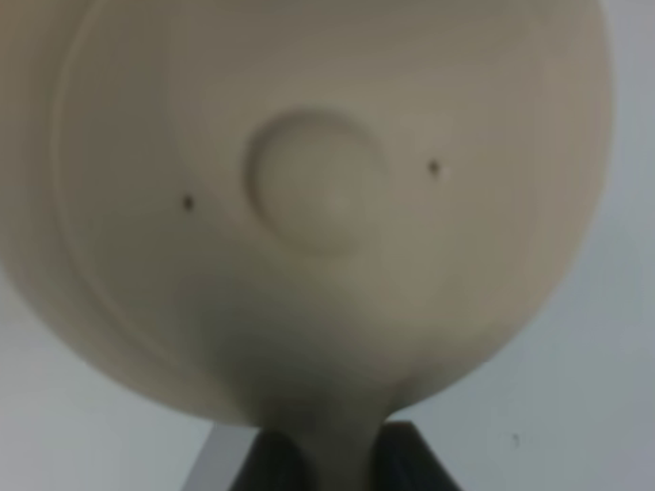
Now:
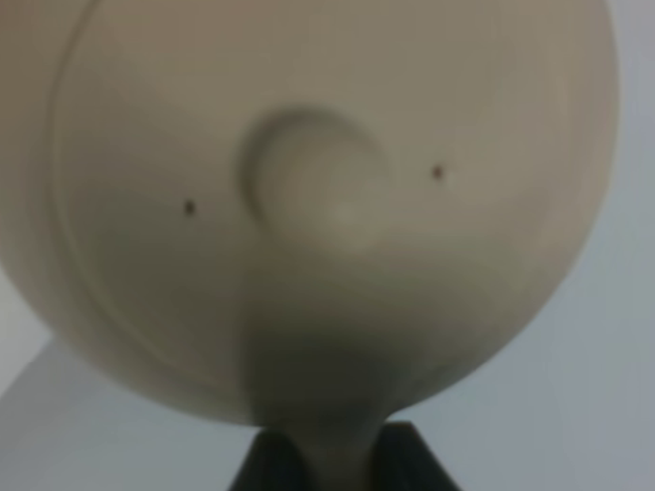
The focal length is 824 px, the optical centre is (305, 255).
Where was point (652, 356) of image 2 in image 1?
out of view
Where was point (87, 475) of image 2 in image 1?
hidden
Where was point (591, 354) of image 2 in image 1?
out of view
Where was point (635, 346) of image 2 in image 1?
out of view
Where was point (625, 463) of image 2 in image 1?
out of view
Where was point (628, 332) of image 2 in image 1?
out of view
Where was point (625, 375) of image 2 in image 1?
out of view
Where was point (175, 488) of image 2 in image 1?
hidden
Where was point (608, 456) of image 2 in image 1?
out of view
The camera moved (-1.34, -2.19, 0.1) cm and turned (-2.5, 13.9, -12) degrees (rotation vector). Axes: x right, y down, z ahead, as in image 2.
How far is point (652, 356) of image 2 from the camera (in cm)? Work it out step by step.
Match in image 1: out of view, so can't triangulate
Estimated depth ≈ 39.1 cm
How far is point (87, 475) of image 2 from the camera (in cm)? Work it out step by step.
Match in image 1: hidden, so can't triangulate
Estimated depth ≈ 39.3 cm
